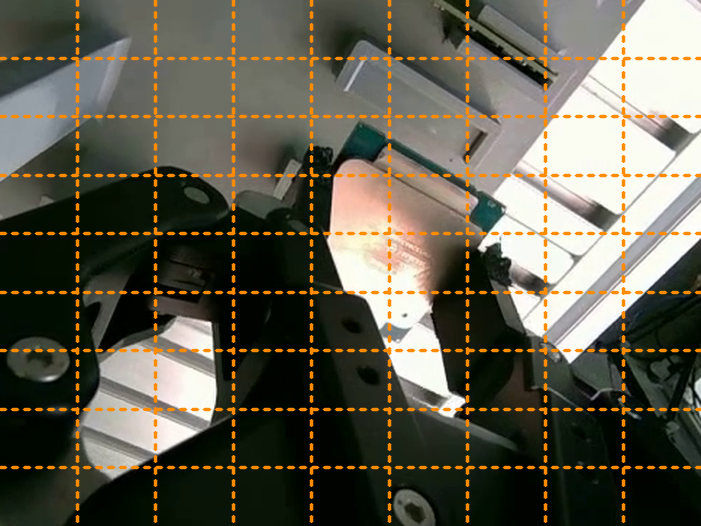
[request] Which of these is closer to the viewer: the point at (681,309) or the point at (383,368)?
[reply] The point at (383,368)
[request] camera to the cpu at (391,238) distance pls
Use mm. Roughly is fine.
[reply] 148 mm
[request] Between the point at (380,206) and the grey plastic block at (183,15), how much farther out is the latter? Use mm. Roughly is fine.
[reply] 50 mm
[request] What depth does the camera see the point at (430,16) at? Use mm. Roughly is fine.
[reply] 191 mm
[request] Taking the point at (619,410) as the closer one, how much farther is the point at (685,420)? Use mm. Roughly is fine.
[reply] 909 mm
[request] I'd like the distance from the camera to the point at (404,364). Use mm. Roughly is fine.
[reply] 278 mm
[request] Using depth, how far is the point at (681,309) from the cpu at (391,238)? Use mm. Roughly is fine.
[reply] 1255 mm
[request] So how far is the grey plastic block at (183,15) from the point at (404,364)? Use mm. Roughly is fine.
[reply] 177 mm
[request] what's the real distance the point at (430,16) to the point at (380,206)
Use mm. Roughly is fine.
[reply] 85 mm
